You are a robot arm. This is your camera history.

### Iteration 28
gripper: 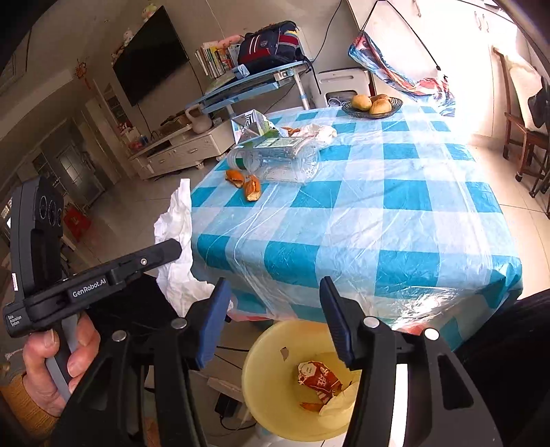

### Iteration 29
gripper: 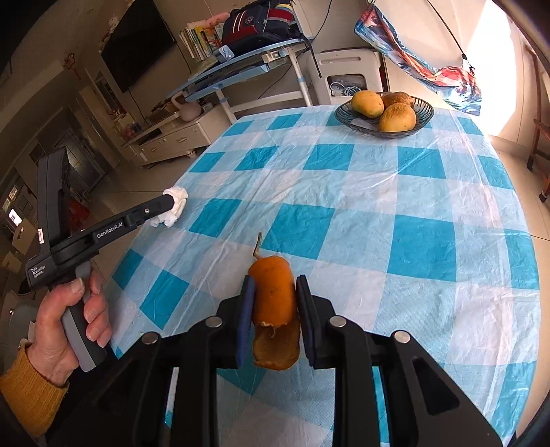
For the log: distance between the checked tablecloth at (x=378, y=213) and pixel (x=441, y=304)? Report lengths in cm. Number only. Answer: 9.4
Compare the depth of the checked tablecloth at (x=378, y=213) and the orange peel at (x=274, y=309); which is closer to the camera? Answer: orange peel
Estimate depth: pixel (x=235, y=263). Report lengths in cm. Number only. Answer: 18.8
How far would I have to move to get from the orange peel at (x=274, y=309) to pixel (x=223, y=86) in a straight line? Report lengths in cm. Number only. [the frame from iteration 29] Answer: 110.3
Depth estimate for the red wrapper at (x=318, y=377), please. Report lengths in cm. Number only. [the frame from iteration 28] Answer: 40.2
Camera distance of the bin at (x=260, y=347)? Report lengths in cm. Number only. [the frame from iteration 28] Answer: 31.7
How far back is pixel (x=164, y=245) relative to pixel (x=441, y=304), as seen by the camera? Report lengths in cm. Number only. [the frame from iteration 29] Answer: 14.5
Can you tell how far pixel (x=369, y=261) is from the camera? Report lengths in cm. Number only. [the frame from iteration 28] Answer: 16.3
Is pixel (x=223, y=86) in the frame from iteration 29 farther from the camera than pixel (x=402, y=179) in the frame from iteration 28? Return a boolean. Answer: True
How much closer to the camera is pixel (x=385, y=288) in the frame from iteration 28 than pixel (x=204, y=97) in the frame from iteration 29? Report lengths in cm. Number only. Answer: 118.6
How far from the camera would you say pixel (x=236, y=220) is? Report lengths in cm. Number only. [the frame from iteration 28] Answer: 27.0
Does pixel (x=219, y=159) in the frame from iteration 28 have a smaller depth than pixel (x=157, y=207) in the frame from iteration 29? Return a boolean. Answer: False
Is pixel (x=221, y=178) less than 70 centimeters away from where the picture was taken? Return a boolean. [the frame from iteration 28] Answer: True
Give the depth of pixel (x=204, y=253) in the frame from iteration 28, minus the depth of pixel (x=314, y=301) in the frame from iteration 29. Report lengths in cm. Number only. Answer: 17.4
